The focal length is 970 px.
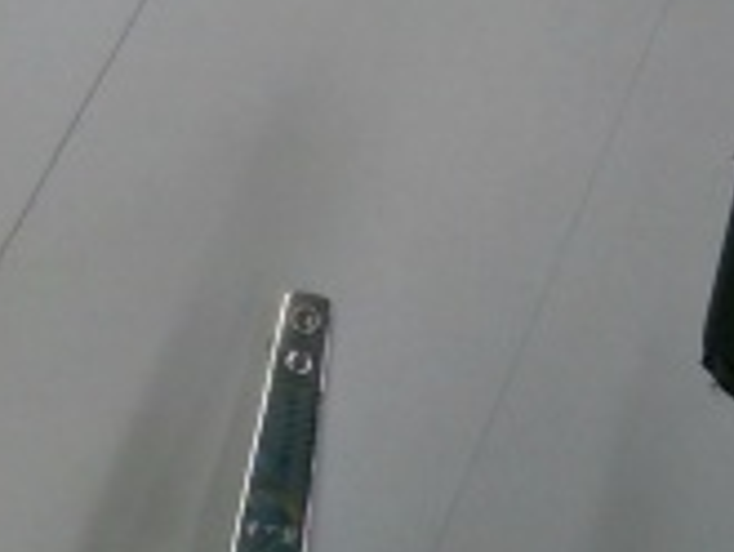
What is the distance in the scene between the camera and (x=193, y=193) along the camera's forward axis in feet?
0.577

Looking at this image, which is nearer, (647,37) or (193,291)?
(193,291)

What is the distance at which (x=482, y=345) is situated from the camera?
0.583 feet

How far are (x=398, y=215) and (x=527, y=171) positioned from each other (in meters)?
0.026

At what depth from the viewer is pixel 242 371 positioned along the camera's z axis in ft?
0.559

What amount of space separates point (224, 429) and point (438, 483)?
3.8cm

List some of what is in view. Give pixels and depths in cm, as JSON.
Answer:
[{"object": "small metal nail clipper", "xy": [278, 469], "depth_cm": 16.0}]

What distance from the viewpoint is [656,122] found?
0.192m

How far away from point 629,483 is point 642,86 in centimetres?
7.5

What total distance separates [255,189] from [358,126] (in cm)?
2.3

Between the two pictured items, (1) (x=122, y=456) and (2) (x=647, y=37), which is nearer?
(1) (x=122, y=456)

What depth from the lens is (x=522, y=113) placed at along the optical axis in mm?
189

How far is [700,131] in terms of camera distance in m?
0.193

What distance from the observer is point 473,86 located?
0.189 meters

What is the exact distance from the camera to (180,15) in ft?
0.601

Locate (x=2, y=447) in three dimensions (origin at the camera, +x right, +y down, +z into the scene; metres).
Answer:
(-0.063, 0.030, 0.161)

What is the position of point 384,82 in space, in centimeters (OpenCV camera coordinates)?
(0.3, -3.7, 18.6)
